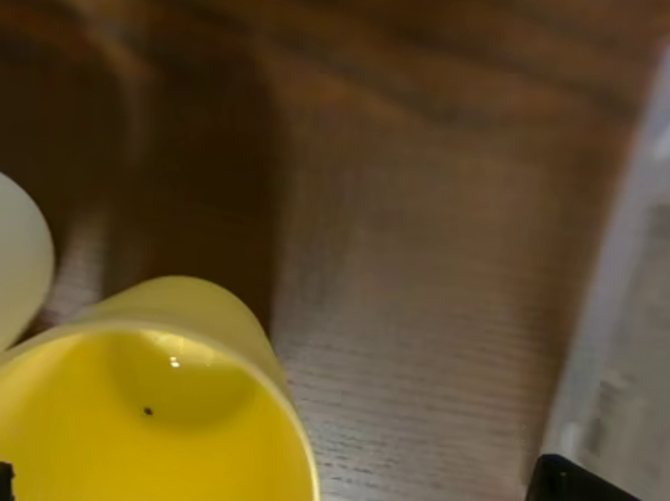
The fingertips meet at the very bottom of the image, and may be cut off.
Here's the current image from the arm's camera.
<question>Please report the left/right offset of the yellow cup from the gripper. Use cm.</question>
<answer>left by 4.1</answer>
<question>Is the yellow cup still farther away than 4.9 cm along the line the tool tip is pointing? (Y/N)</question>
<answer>Y</answer>
